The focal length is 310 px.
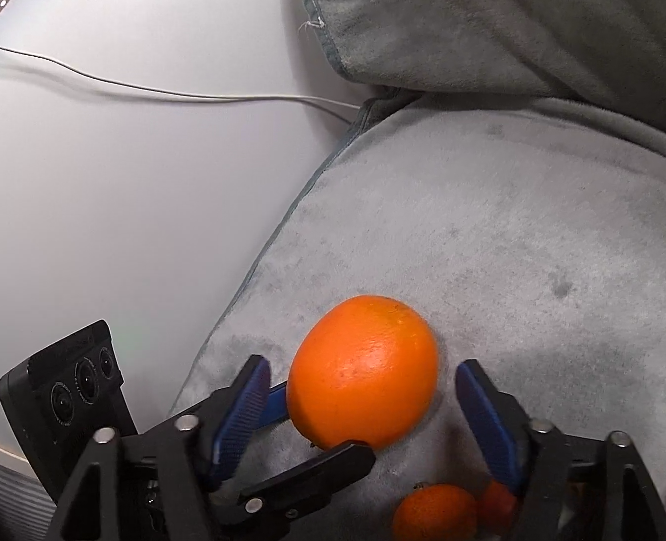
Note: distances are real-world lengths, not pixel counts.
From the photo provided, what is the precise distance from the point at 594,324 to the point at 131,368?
1.158 ft

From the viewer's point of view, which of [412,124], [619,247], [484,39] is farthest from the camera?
[412,124]

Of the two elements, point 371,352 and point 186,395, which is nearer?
point 371,352

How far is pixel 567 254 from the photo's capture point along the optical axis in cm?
11.8

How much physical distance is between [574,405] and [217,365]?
256 millimetres

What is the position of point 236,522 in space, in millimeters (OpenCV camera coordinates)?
(-35, 82, 72)

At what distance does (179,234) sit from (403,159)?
0.626 ft

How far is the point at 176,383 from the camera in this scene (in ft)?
0.903

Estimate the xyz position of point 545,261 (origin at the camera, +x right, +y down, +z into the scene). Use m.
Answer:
(0.104, -0.005, 0.125)

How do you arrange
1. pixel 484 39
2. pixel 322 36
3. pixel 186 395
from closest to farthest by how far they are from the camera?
pixel 484 39, pixel 322 36, pixel 186 395

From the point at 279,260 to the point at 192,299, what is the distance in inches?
3.60

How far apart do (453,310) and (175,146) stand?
0.753 ft

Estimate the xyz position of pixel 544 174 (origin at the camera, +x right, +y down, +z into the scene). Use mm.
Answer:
(122, -58, 142)

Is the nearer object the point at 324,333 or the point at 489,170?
the point at 324,333

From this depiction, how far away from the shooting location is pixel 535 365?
109 mm

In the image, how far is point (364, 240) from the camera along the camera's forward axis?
0.678 ft

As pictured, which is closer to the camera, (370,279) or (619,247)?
(619,247)

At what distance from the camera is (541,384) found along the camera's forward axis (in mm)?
104

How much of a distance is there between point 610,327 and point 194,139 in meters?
0.293

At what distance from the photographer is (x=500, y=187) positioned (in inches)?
6.20

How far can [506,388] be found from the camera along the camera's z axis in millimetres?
113

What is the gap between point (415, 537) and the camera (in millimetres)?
79

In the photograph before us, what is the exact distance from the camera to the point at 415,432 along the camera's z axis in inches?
5.08
